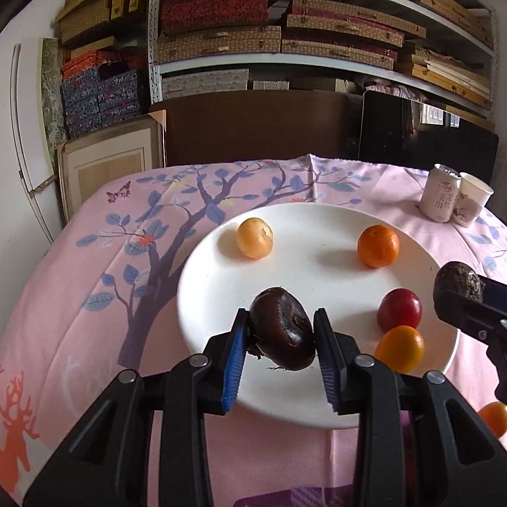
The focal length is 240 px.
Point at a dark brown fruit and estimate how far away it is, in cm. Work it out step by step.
Pixel: (280, 326)
Edges: (280, 367), (284, 289)
Apparent span = √((284 − 280)² + (367 − 289)²) = 78 px
Real span ≈ 3.7 cm
Distance from the camera = focal length × real span ÷ apparent span = 240 × 3.7 ÷ 78 = 11.4 cm
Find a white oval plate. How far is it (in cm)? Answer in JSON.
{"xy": [313, 259], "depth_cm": 26.1}
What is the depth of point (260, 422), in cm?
13.8
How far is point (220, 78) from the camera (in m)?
0.81
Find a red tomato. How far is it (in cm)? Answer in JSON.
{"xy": [399, 309], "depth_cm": 16.8}
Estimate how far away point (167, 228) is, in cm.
30.3
